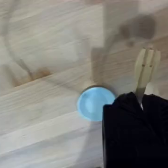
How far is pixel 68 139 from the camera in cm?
39.2

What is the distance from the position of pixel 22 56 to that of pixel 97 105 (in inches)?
6.77

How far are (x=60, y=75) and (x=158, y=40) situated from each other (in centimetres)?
19.7

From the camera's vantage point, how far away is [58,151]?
1.327ft

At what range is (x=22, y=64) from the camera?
326 mm

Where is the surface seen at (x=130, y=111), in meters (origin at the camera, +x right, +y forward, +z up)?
(0.043, 0.155, -0.026)

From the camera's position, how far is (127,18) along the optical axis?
0.975 ft

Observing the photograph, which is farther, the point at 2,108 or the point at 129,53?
the point at 2,108

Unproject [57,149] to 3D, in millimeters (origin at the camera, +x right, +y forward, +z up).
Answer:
(-61, 401, -151)

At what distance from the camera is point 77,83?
1.121 ft

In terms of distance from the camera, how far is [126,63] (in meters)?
0.328

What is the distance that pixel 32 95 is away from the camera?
350 mm

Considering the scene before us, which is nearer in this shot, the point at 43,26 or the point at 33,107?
the point at 43,26

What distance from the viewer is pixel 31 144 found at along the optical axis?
0.393m

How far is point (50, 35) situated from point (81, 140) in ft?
0.785

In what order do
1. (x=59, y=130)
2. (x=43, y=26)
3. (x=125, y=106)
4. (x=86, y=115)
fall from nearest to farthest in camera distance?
(x=125, y=106), (x=43, y=26), (x=86, y=115), (x=59, y=130)

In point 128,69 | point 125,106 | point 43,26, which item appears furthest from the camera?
point 128,69

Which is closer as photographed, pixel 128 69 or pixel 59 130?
pixel 128 69

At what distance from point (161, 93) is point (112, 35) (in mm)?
166

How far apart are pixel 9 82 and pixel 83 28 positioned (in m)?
0.172

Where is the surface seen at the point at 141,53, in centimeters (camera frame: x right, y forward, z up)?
(6.2, 17.9, 3.3)

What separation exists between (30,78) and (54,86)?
0.152 feet

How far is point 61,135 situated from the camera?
1.268 feet
